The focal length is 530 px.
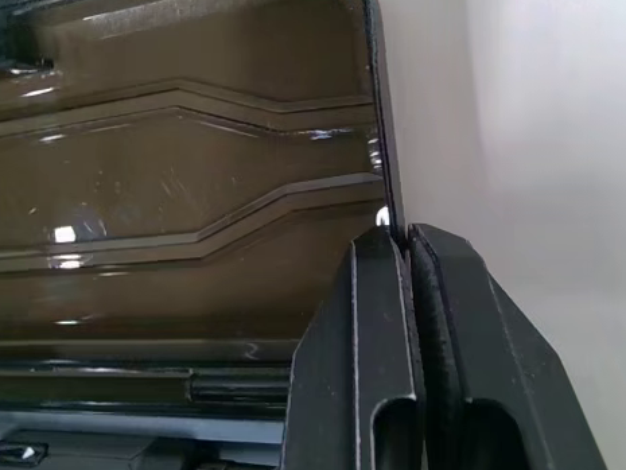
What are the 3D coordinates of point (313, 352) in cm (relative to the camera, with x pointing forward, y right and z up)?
(6.5, 0.0, -1.4)

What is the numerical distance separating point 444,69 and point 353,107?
1.9cm

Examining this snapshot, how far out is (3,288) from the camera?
133 mm

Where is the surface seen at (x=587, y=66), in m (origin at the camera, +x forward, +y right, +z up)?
(0.093, 0.050, 0.031)

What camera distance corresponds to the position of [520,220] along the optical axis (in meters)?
0.100

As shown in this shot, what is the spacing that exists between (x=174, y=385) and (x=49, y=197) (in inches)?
2.10

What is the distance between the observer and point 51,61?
0.116 m

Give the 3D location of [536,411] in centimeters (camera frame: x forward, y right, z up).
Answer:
(5.8, 2.4, -1.9)

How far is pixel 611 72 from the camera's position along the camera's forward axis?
92 mm

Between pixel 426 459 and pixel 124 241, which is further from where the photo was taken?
pixel 124 241

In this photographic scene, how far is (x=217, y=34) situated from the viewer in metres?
0.104

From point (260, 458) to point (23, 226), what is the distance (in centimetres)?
7.8

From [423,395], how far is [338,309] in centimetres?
1.5

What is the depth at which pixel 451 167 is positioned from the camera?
102 millimetres

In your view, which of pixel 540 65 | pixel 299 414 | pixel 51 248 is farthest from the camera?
pixel 51 248

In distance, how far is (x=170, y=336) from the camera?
4.67 inches

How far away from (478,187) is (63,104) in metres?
0.091

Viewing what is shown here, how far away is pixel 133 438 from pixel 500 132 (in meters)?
0.095

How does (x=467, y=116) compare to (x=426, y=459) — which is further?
(x=467, y=116)

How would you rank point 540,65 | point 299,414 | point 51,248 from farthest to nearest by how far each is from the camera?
point 51,248 > point 540,65 > point 299,414

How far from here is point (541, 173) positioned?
98mm

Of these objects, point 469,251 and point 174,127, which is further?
point 174,127

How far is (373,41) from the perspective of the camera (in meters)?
0.094
